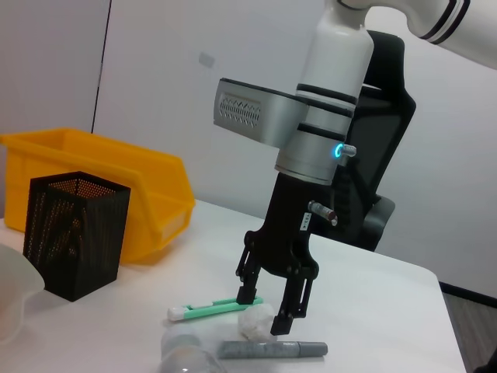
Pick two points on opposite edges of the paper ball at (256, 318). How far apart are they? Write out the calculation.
Physical size ≈ 3.6 cm
Endpoints: (256, 305), (256, 340)
Apparent size = 340 - 305 = 35 px
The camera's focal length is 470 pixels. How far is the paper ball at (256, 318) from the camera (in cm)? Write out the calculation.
Depth = focal length * physical size / apparent size = 470 * 3.6 / 35 = 48.3 cm
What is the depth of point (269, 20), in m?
0.834
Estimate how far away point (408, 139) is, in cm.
232.9
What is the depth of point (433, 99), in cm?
226.4
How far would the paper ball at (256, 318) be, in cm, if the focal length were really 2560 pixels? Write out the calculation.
Depth = focal length * physical size / apparent size = 2560 * 3.6 / 35 = 263.3 cm
